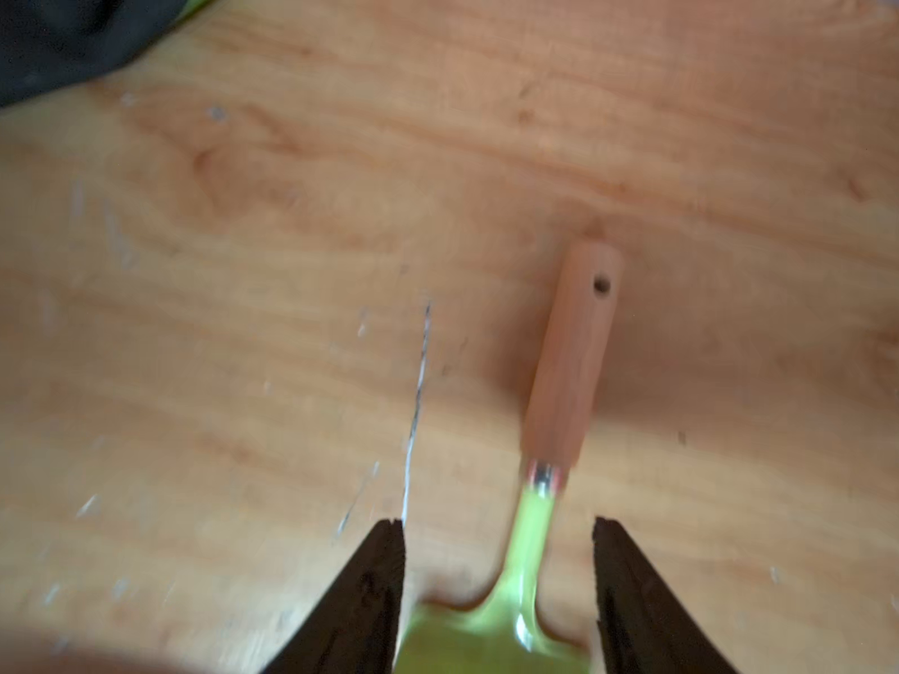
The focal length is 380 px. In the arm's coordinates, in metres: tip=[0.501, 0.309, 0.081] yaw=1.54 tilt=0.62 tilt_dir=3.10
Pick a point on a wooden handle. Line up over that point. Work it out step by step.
Wooden handle: pixel (586, 296)
Spot straight below the gripper: (506, 488)
Error right in the picture ~ 0.031 m
Error up in the picture ~ 0.070 m
Picture right, in the arm's axes = (cos(yaw), sin(yaw)) = (cos(1.54), sin(1.54)) = (0.031, 1.000)
Picture up, in the arm's axes = (-sin(yaw), cos(yaw)) = (-1.000, 0.031)
Move = error right * picture right + error up * picture up = 0.031 * (0.031, 1.000) + 0.070 * (-1.000, 0.031) = (-0.069, 0.033) m
Goal = tip + move = (0.501, 0.309) + (-0.069, 0.033) = (0.432, 0.342) m
Distance to move = sqrt((-0.069)**2 + 0.033**2) = 0.076 m
Already lined up (within 0.02 m)? 0.076 >= 0.02, so no
